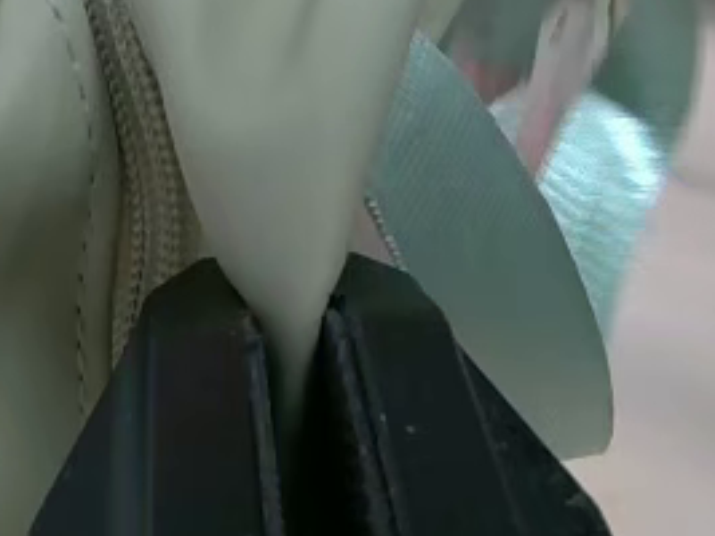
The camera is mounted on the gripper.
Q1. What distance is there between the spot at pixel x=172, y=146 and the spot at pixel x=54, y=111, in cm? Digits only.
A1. 1.1

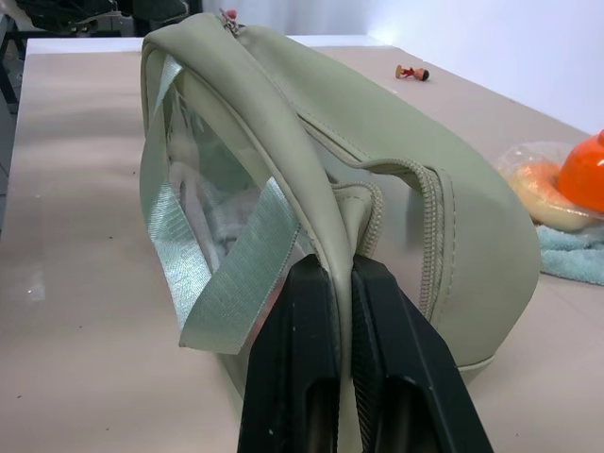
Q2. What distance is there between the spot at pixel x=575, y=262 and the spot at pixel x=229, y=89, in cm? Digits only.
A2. 32.1

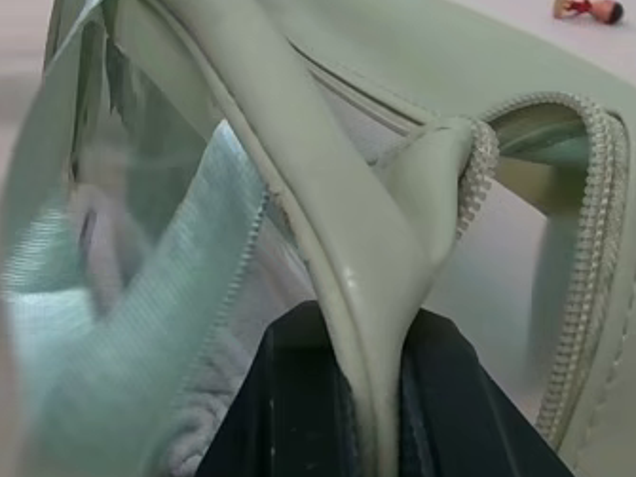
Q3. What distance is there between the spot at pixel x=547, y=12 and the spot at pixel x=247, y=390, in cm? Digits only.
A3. 74.1

